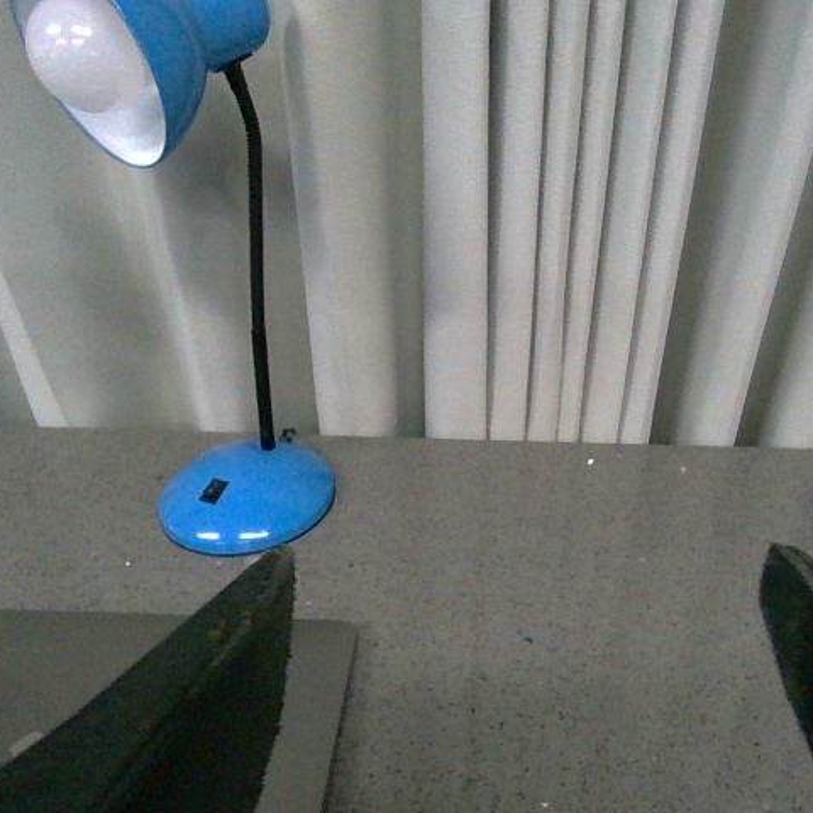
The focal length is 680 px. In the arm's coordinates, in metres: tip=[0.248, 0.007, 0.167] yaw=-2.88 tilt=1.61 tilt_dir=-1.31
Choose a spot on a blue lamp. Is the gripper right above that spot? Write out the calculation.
Blue lamp: pixel (126, 63)
Spot straight below the gripper: below the picture
Error right in the picture ~ -0.185 m
Error up in the picture ~ 0.318 m
Picture right, in the arm's axes = (cos(yaw), sin(yaw)) = (cos(-2.88), sin(-2.88)) = (-0.966, -0.259)
Picture up, in the arm's axes = (-sin(yaw), cos(yaw)) = (0.259, -0.966)
Move = error right * picture right + error up * picture up = -0.185 * (-0.966, -0.259) + 0.318 * (0.259, -0.966) = (0.261, -0.259) m
Target = tip + move = (0.248, 0.007) + (0.261, -0.259) = (0.509, -0.252) m
Length of the move = sqrt(0.261**2 + (-0.259)**2) = 0.368 m
Lined up (within 0.02 m)? 0.368 >= 0.02, so no
